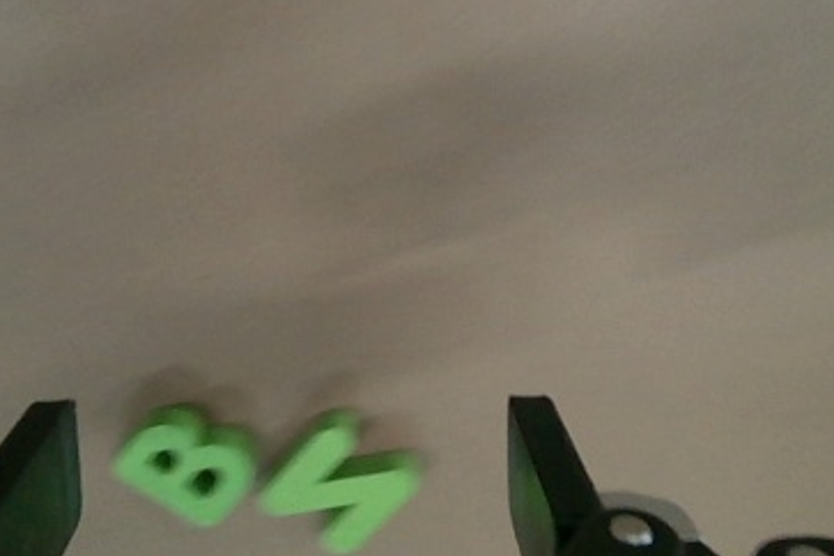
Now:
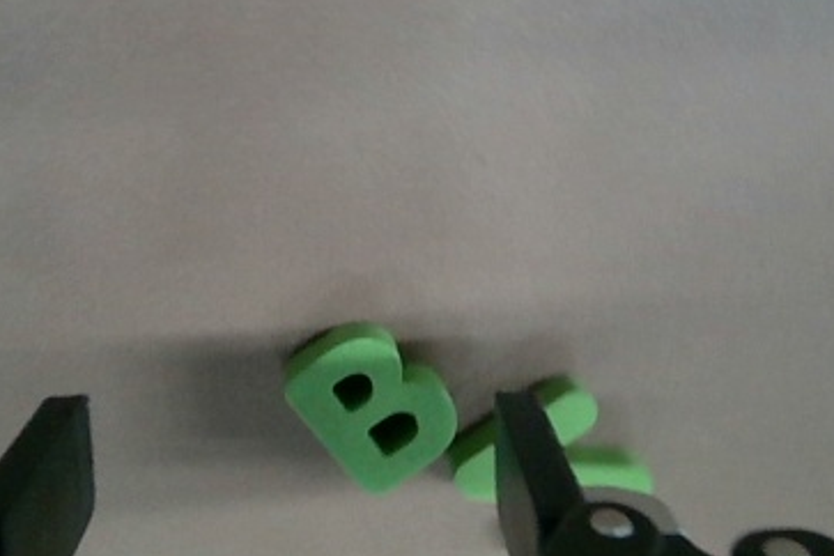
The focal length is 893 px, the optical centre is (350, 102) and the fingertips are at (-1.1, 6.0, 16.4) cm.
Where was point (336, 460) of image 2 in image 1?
[158, 509]
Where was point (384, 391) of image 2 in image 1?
[191, 456]
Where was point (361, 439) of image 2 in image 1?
[176, 493]
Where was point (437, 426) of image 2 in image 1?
[239, 476]
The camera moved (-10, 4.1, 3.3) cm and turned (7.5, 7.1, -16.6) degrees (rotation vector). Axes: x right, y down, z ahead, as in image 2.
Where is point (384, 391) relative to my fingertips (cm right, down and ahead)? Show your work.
Match in image 1: (191, 456)
Lens distortion: small
With the camera's turn undone = (191, 456) rotated by (-7.5, -7.1, 16.6) degrees = (-62, 530)
Parallax in x = -62 − 384 = -446 px
Pixels from centre = -62 − 350 = -412 px
Depth = (focal length × move right − pixels from centre × move ahead) ÷ parallax = (893 × (-10) − (-412) × 3.3) ÷ (-446) = (-8930 − (-1359.6)) ÷ (-446) = -7570.4 ÷ (-446) = 17.0 cm
Right of the camera = (x − centre x) × depth ÷ focal length = (384 − 350) × 17.0 ÷ 893 = 0.6 cm
Down from the camera = (y − centre y) × depth ÷ focal length = (391 − 102) × 17.0 ÷ 893 = 5.5 cm
Offset = (right, down, depth) − fingertips = (0.6, 5.5, 17.0) − (-1.1, 6.0, 16.4) = (1.7, -0.5, 0.6) cm
If I closed now, would that point be between the fingertips? maybe
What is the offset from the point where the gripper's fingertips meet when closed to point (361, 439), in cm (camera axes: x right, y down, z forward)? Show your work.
Match in image 1: (176, 493)
Lens distortion: small
With the camera's turn undone = (176, 493) rotated by (-7.5, -7.1, 16.6) degrees = (-93, 568)
Parallax in x = -93 − 361 = -454 px
Pixels from centre = -93 − 350 = -443 px
Depth = (focal length × move right − pixels from centre × move ahead) ÷ parallax = (893 × (-10) − (-443) × 3.3) ÷ (-454) = (-8930 − (-1461.9)) ÷ (-454) = -7468.1 ÷ (-454) = 16.4 cm
Right of the camera = (x − centre x) × depth ÷ focal length = (361 − 350) × 16.4 ÷ 893 = 0.2 cm
Down from the camera = (y − centre y) × depth ÷ focal length = (439 − 102) × 16.4 ÷ 893 = 6.2 cm
Offset = (right, down, depth) − fingertips = (0.2, 6.2, 16.4) − (-1.1, 6.0, 16.4) = (1.3, 0.2, 0.0) cm
If I closed now, would that point be between the fingertips? yes
